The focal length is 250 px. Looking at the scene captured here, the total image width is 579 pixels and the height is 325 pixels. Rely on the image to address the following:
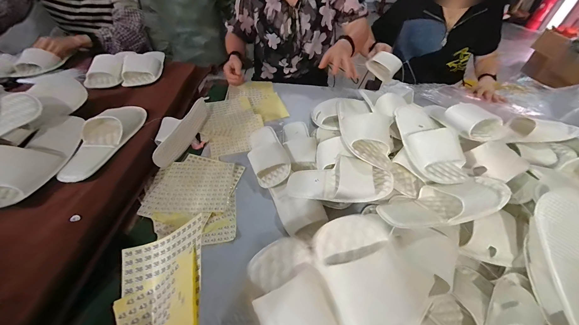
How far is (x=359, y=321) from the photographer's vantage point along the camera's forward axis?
0.29 meters

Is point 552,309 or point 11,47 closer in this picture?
point 552,309

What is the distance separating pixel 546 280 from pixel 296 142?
0.56 metres

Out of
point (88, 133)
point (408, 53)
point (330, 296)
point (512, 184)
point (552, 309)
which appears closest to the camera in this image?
point (330, 296)

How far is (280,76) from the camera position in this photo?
1.10 m

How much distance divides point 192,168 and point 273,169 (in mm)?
221

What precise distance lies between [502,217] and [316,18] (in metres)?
0.88

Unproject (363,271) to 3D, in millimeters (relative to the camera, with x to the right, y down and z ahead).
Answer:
(92, 136, 314)

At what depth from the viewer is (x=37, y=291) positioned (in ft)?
1.36

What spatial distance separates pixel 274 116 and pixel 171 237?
553 millimetres

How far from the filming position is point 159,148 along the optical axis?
61.9cm

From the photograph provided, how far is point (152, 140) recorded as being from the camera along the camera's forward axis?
637 millimetres

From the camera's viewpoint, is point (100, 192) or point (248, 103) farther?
point (248, 103)

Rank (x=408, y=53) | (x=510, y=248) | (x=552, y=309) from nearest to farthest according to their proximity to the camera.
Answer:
(x=552, y=309)
(x=510, y=248)
(x=408, y=53)

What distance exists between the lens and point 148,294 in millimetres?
387

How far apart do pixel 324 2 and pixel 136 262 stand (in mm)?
1008

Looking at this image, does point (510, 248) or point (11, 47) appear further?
point (11, 47)

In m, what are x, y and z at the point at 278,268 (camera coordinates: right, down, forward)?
(-0.016, 0.150, 0.355)

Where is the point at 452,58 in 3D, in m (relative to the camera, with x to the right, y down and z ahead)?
(0.745, -0.477, 1.146)

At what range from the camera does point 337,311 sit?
30.0 centimetres

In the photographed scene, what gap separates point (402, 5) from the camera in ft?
3.46

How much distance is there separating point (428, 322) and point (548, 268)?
0.676 feet

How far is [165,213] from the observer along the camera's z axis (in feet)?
1.95
